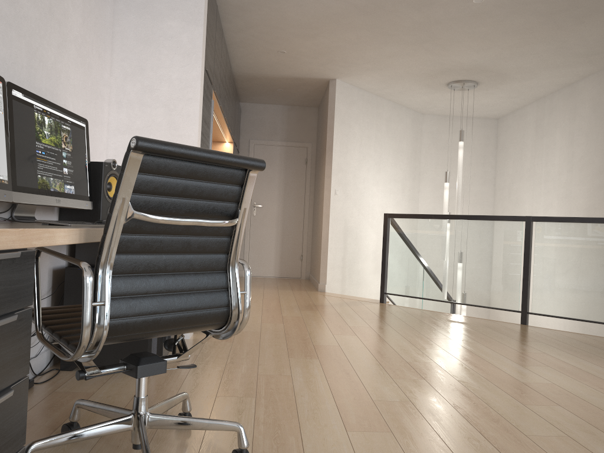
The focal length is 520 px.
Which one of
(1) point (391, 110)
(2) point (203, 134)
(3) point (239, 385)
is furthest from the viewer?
(1) point (391, 110)

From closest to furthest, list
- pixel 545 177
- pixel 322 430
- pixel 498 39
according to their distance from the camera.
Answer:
1. pixel 322 430
2. pixel 498 39
3. pixel 545 177

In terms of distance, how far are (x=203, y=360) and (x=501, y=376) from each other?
170cm

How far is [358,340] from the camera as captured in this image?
3770 mm

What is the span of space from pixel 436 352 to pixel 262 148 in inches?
209

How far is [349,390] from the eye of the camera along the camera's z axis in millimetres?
2556

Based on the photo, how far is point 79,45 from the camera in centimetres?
293

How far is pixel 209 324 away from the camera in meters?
1.68

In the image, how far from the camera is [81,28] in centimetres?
295

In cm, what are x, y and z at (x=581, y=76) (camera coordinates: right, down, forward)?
(324, -173, 606)

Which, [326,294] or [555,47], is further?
[326,294]

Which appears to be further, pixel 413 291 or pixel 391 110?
pixel 391 110

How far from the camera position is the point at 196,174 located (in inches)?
59.9

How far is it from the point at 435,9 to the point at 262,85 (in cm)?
314

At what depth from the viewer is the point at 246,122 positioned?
8.13 m

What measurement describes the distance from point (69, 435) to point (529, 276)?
4317 mm

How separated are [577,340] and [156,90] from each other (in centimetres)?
371

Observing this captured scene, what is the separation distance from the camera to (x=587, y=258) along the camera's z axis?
450 cm

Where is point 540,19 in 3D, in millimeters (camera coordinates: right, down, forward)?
(2065, -1799, 4539)

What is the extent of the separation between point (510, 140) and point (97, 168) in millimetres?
6766

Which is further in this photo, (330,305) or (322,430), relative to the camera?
(330,305)

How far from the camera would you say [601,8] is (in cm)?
428

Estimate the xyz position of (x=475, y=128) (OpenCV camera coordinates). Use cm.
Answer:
(278, -156, 836)
